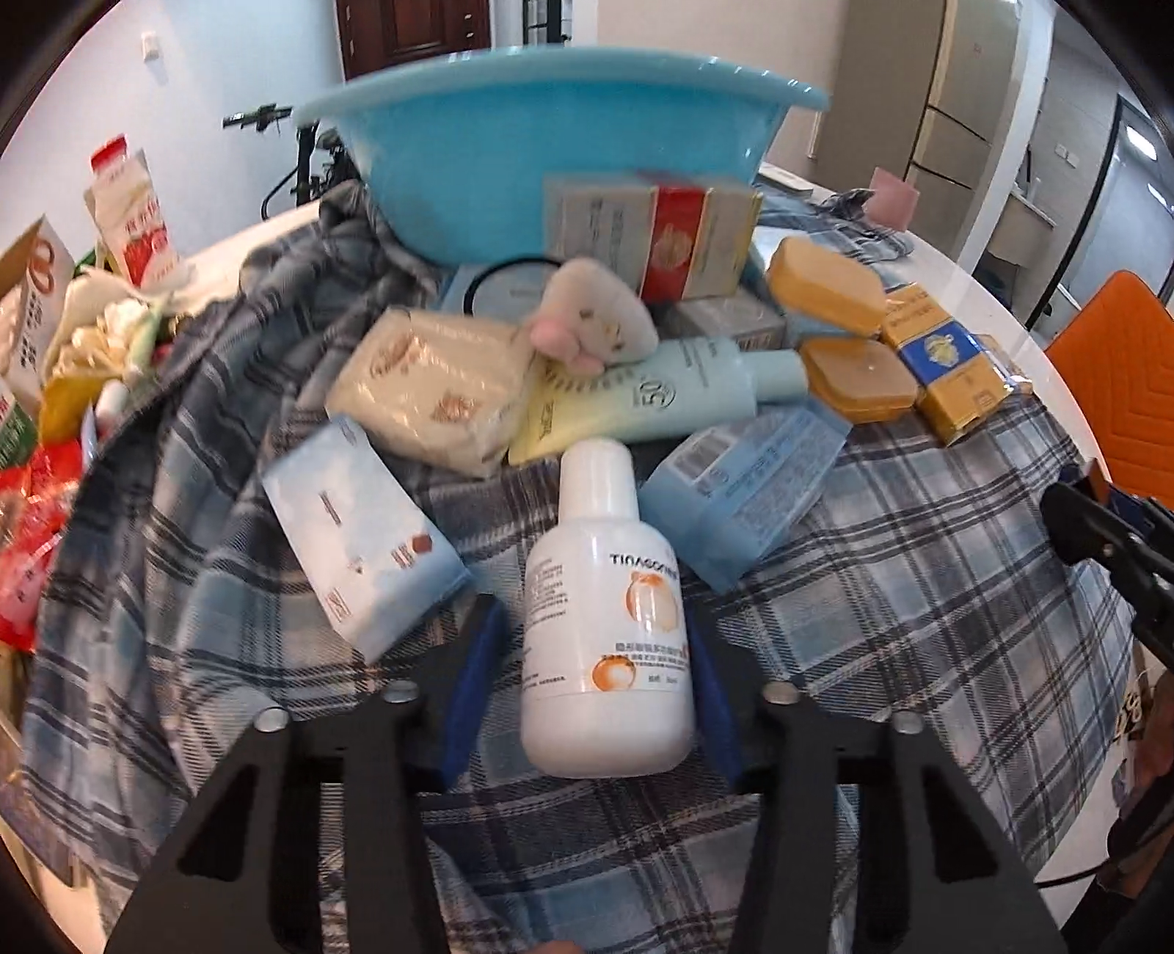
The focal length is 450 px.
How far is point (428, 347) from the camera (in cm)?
15.5
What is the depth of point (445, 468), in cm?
15.1
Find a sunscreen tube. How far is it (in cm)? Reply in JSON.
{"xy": [698, 382], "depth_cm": 14.9}
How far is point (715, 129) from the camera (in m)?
0.130
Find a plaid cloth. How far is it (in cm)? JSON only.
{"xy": [923, 591], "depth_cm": 13.0}
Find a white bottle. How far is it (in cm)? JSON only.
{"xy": [605, 660], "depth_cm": 8.3}
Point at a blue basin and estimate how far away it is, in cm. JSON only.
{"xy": [454, 144], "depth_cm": 12.8}
